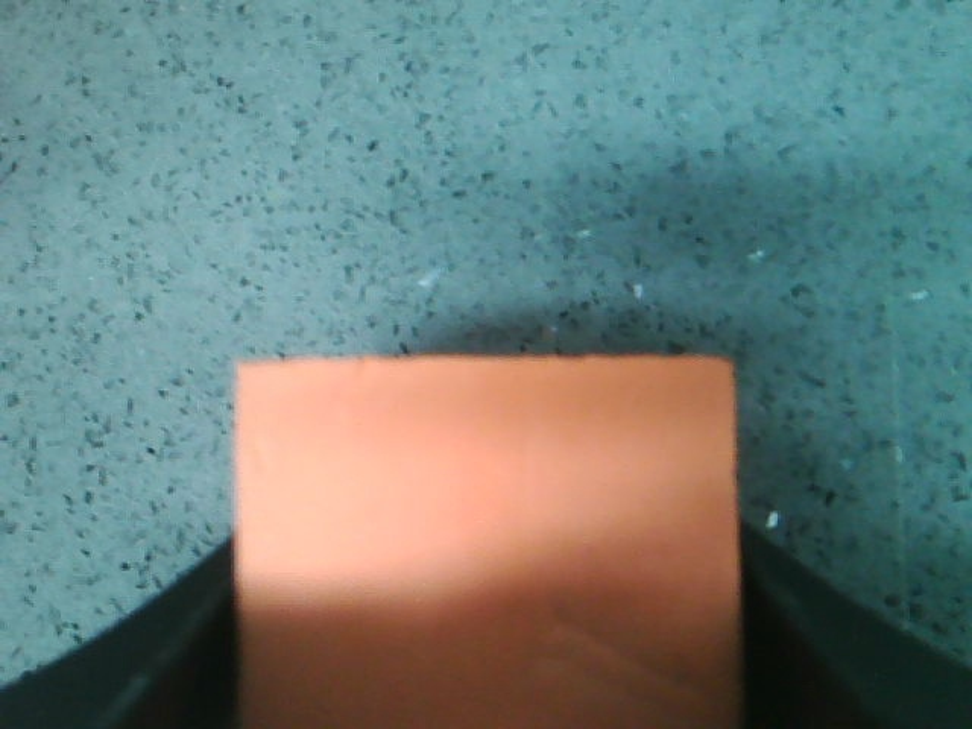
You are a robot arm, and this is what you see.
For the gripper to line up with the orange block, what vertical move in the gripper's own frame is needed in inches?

Up by 0.7 inches.

